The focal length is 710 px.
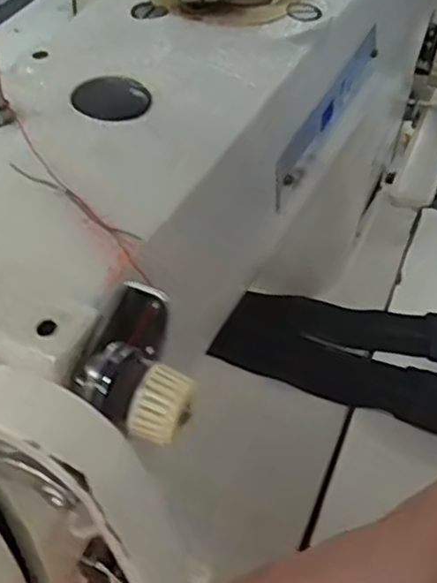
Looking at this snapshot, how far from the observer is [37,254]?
14.4 centimetres

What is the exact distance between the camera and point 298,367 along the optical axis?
15.60 inches

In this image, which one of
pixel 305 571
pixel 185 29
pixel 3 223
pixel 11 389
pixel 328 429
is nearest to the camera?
pixel 11 389

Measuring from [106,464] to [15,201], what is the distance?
0.062 meters

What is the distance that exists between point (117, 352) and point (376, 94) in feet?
1.239

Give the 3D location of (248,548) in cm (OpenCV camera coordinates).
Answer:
(1.4, 12.2, 34.2)

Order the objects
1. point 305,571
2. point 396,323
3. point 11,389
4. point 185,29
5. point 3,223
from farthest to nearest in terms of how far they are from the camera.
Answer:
point 396,323
point 305,571
point 185,29
point 3,223
point 11,389

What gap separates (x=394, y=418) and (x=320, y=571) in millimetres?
150

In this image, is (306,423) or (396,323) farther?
(396,323)

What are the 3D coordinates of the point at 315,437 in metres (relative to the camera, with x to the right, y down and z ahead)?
(0.051, 0.077, 0.381)

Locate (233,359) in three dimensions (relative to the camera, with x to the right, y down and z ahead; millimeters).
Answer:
(8, 38, 400)

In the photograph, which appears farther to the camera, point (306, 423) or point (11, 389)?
point (306, 423)

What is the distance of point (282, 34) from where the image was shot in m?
0.215

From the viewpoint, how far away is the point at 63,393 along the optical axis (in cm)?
12.5

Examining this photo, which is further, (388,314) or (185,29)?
(388,314)

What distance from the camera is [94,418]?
0.125 m

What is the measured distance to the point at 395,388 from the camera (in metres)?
0.391

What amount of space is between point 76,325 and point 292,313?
0.980 feet

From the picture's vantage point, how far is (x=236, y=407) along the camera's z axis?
0.387 metres

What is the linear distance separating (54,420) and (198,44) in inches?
5.48

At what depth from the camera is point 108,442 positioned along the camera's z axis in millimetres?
126

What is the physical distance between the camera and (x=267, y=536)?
0.347m

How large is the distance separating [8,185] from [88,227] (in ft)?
0.069
